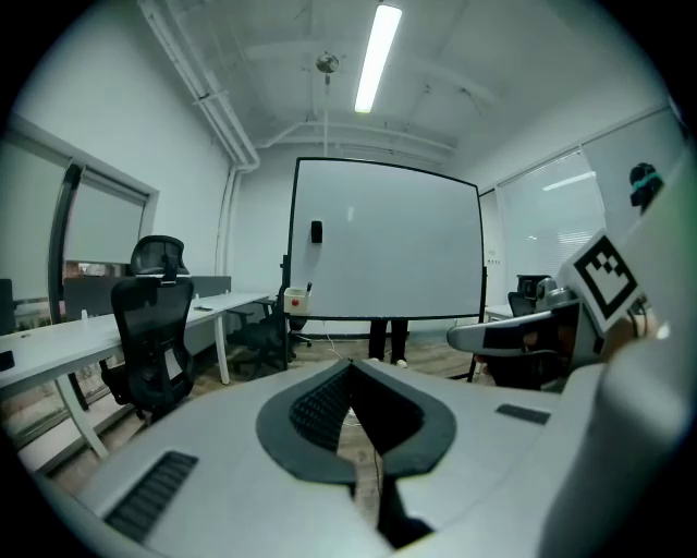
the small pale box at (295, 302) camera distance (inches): 27.8
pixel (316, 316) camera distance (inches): 32.6
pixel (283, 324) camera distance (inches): 32.0
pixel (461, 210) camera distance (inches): 34.9
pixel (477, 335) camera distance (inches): 4.8
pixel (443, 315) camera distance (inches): 35.0
